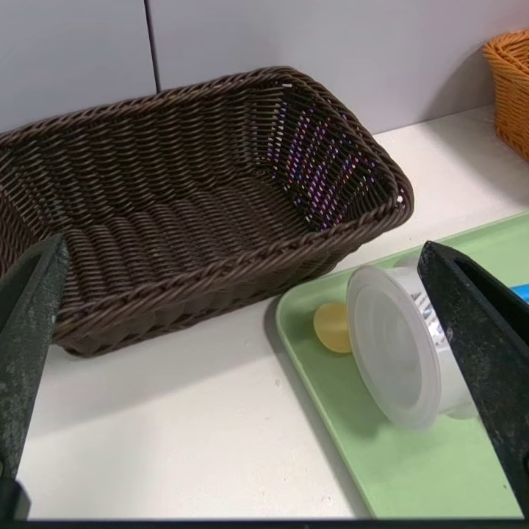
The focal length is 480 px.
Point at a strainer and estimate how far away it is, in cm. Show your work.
Location: (390, 352)
Endpoints: (369, 266), (431, 424)
Size in the image = sqrt((431 - 369)**2 + (424 - 266)**2) = 170 px
Real size ~ 9.7 cm
Depth = focal length * real size / size in the image = 480 * 9.7 / 170 = 27.4 cm
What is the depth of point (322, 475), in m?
0.303
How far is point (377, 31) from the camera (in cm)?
42.9
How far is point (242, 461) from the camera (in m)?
0.311
